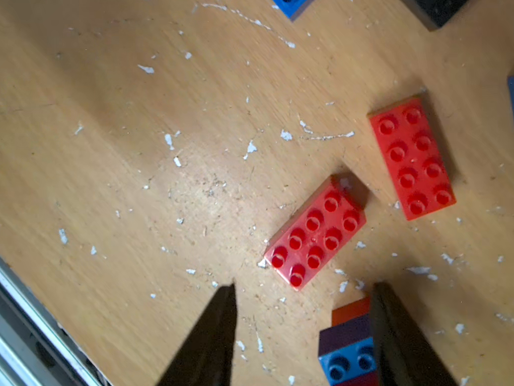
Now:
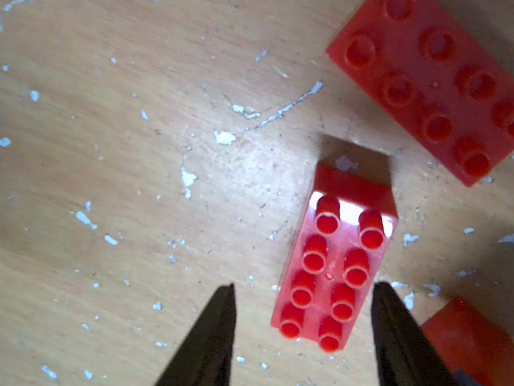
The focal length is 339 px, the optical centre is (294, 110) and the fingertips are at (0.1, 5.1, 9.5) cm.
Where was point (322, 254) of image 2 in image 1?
[318, 222]
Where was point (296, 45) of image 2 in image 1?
[350, 108]
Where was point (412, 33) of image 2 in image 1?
[413, 131]
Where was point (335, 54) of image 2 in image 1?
[373, 121]
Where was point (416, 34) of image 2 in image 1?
[415, 132]
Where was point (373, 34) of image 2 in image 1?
[395, 121]
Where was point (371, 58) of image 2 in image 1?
[391, 132]
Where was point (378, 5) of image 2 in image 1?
[403, 111]
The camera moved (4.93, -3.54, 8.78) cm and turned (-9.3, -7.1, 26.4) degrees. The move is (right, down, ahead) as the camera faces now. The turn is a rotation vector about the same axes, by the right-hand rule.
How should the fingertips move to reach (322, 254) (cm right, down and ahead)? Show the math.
Same point in image 1: (318, 222)
Lens distortion: small
Without the rotation = (318, 222) rotated by (9.3, 7.1, -26.4) degrees = (393, 136)
Parallax in y = 136 - 254 = -118 px
Pixels from centre = 136 - 110 = 26 px
Depth = (focal length * move down - pixels from centre * move ahead) / parallax = (339 * (-3.54) - 26 * 8.78) / (-118) = (-1200.06 - 228.28) / (-118) = -1428.34 / (-118) = 12.1 cm
Right of the camera ~ 1.0 cm
Down from the camera ~ 4.8 cm
Offset = (right, down, depth) - fingertips = (1.0, 4.8, 12.1) - (0.1, 5.1, 9.5) = (0.9, -0.3, 2.6) cm
Would closing now pinch that exact spot? no
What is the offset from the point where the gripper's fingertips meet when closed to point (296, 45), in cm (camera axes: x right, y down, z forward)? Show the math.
Same point in image 1: (350, 108)
Lens distortion: small
Without the rotation = (350, 108) rotated by (9.3, 7.1, -26.4) degrees = (374, 18)
Parallax in x = 374 - 296 = 78 px
Pixels from centre = 374 - 294 = 80 px
Depth = (focal length * move right - pixels from centre * move ahead) / parallax = (339 * 4.93 - 80 * 8.78) / 78 = (1671.27 - 702.4) / 78 = 968.87 / 78 = 12.4 cm
Right of the camera ~ 0.1 cm
Down from the camera ~ -2.2 cm
Offset = (right, down, depth) - fingertips = (0.1, -2.2, 12.4) - (0.1, 5.1, 9.5) = (0.0, -7.3, 2.9) cm
Would closing now pinch that exact spot? no
